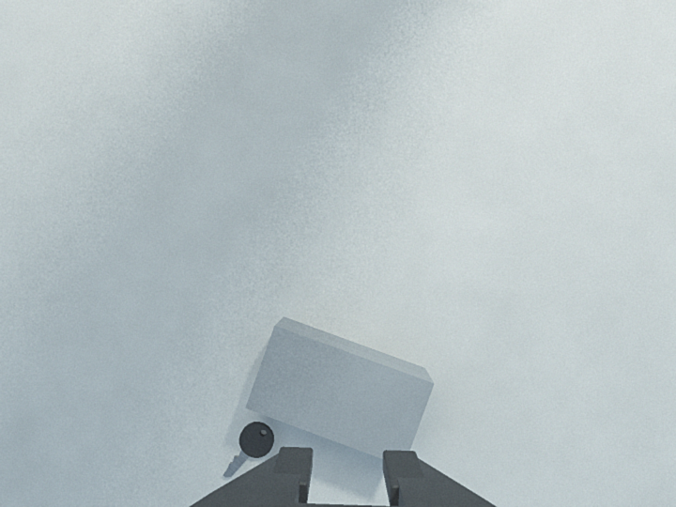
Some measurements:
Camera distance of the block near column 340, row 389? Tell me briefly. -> About 9.8 inches from the camera.
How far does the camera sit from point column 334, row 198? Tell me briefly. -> Looks like 11.0 inches.
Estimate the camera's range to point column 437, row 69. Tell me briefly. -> Roughly 10.9 inches from the viewpoint.
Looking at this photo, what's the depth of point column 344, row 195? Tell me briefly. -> Close to 11.0 inches.
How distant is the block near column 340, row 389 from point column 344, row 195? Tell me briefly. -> Straight line: 4.4 inches.
